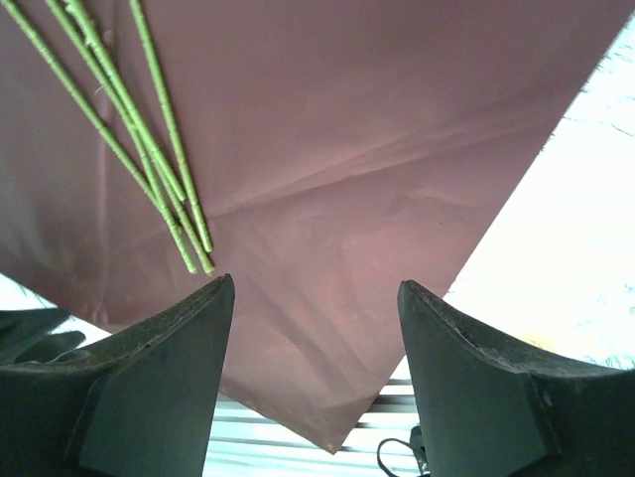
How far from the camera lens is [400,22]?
0.622 ft

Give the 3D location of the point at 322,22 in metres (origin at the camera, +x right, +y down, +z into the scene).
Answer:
(0.002, -0.112, 0.202)

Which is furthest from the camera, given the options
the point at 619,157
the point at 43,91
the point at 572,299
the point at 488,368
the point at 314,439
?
the point at 314,439

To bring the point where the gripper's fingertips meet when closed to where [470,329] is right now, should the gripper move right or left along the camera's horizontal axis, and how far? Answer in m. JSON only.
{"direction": "right", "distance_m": 0.038}

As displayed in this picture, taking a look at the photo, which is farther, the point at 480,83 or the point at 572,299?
the point at 572,299

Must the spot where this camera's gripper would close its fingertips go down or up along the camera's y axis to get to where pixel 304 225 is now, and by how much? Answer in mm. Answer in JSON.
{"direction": "up", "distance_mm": 27}

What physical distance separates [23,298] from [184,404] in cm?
44.6

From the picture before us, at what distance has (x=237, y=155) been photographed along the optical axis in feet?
0.83

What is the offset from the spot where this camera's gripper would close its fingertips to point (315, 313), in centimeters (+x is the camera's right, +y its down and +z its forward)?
(-0.2, 3.7, 13.9)

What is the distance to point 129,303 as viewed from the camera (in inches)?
14.19

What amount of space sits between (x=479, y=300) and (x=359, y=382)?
11.9 cm

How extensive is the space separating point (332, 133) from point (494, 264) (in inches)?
4.74

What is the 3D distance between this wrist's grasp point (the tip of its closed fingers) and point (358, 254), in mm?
109

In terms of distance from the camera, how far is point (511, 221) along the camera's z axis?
211 mm

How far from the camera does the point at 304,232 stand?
0.26 meters

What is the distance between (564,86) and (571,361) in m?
0.15

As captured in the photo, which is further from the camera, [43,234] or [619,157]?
[43,234]

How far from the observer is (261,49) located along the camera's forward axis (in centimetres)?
21.9

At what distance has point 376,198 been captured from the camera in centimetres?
23.3

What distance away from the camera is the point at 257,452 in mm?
396

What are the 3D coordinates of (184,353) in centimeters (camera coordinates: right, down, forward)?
(-3.3, 2.9, 9.6)

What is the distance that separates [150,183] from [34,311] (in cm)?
16.9

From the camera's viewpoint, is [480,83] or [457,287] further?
[457,287]

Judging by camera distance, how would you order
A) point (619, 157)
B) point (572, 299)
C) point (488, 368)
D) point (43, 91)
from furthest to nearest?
point (43, 91) → point (572, 299) → point (619, 157) → point (488, 368)

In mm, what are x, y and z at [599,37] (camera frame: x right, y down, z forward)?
(120, -86, 166)

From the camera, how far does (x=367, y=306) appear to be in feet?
0.88

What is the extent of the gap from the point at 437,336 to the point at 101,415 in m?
0.08
